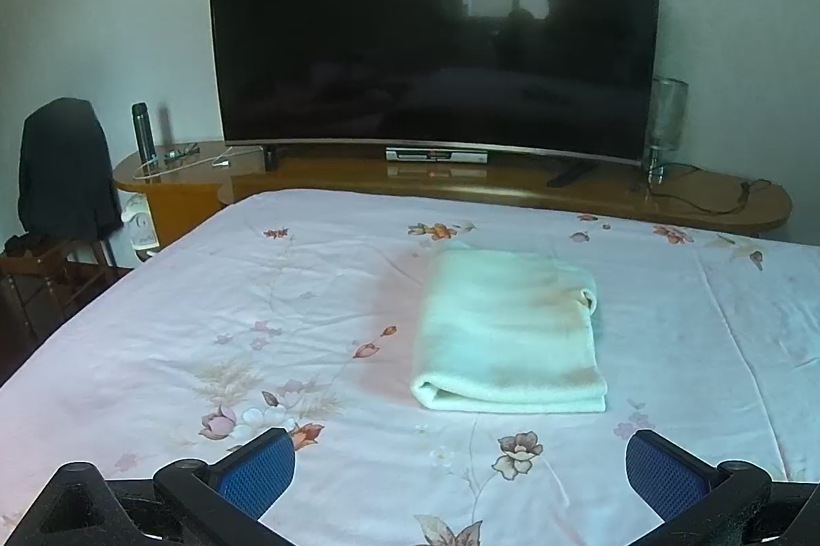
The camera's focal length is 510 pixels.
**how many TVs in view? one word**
One.

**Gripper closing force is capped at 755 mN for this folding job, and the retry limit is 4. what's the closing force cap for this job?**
755 mN

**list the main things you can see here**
I can see a bed with a floral sheet, a folded pale cloth, a TV, a wooden unit, a dark bottle, a chair with dark fabric over it, and two gripper fingers.

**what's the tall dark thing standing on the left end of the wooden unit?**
It looks like a dark cylindrical bottle or flask.

**For a 12 centimetres opening, is the pale mint-white folded cloth near (507, 335) narrow enough? True or false?**
false

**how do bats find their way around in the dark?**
Most bats use echolocation, making calls and listening for the echoes.

**What depth would a depth sensor at the camera report for the pale mint-white folded cloth near (507, 335)?**
Looks like 50.8 centimetres.

